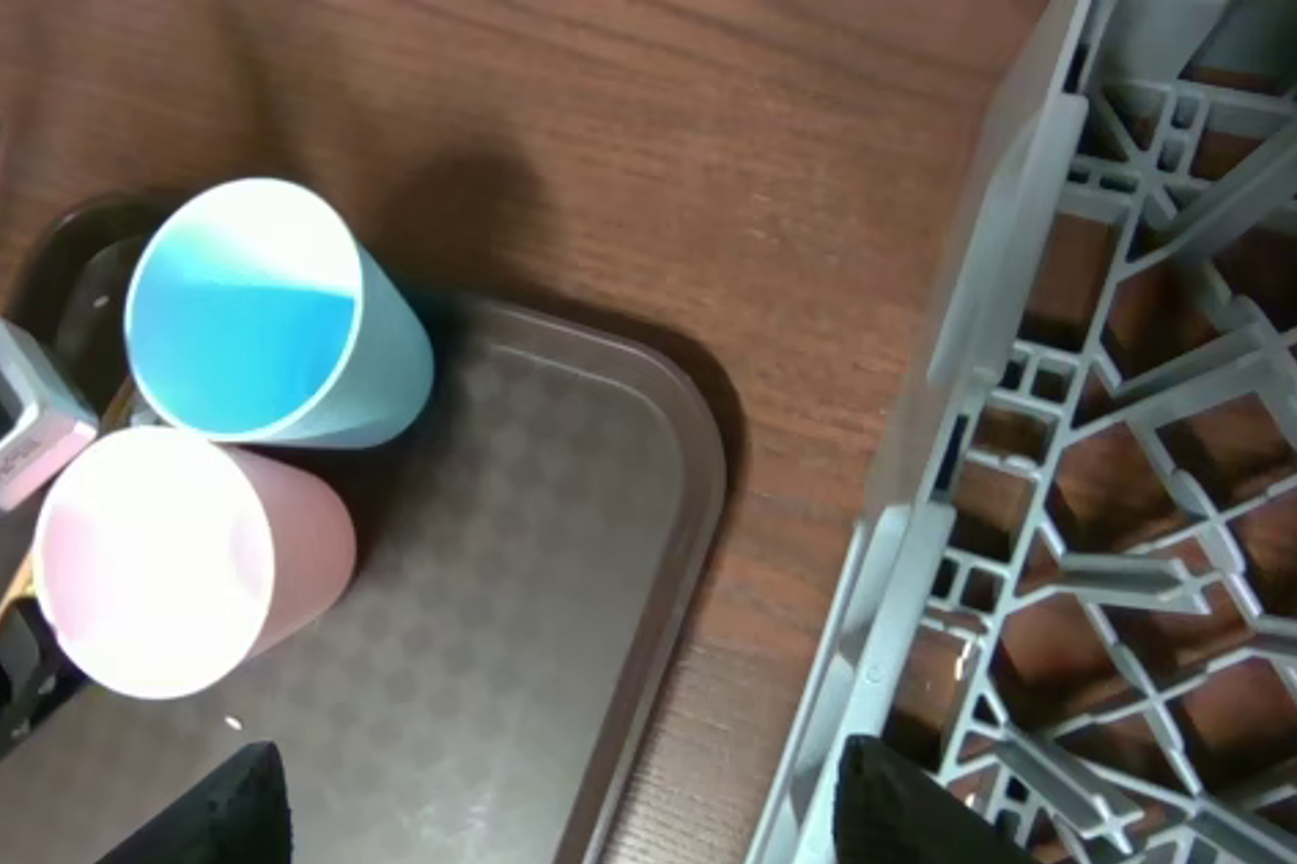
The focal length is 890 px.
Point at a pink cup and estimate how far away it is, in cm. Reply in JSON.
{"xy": [204, 571], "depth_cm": 28.6}
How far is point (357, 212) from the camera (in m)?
0.345
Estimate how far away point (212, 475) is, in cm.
27.2
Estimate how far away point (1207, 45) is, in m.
0.251
